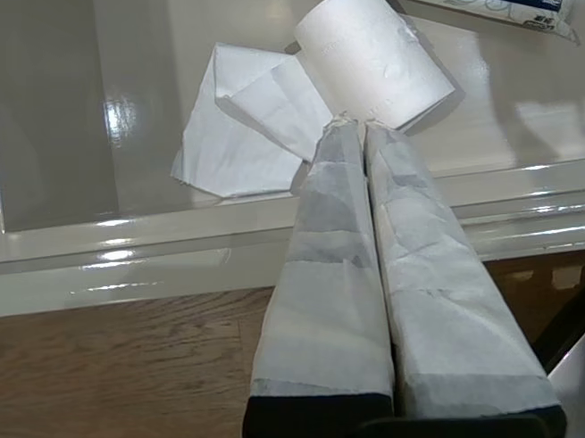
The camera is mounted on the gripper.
Determine whether the paper roll near (380, 81) is wider than 6 centimetres.
1: Yes
2: No
1
How far from the camera would you say the paper roll near (380, 81) is?
1: 39.0 centimetres
2: 84.9 centimetres
3: 57.6 centimetres
1
